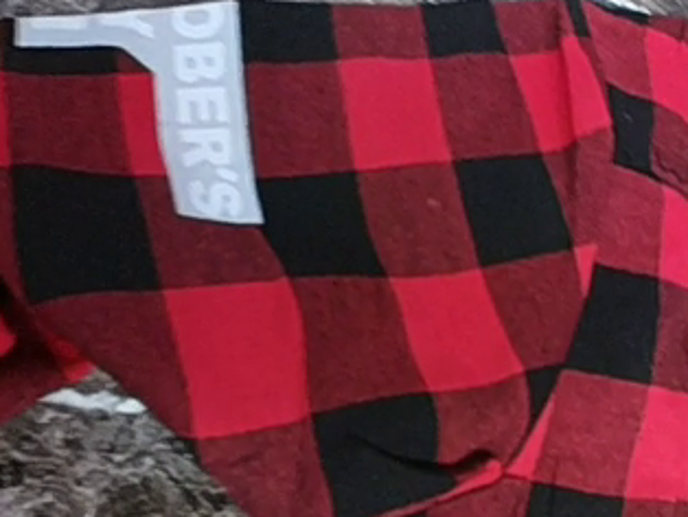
Out of the surface at (649, 106) and the surface at (375, 369), closest to the camera is the surface at (375, 369).
The camera is separated from the surface at (555, 404) by 24.1 centimetres.
The actual distance between the surface at (555, 404) and the surface at (362, 33) is close to 14.1 centimetres.
As the crow flies, the grey label at (176, 108) to the surface at (375, 369) is 9.9 centimetres.
The photo places the surface at (362, 33) at a depth of 24.9 centimetres.
The surface at (614, 496) and the surface at (388, 294) sit about 10.8 centimetres from each other.
The camera sees the grey label at (176, 108) at a depth of 22.4 centimetres.
In camera coordinates, the surface at (614, 496) has a depth of 23.9 centimetres.
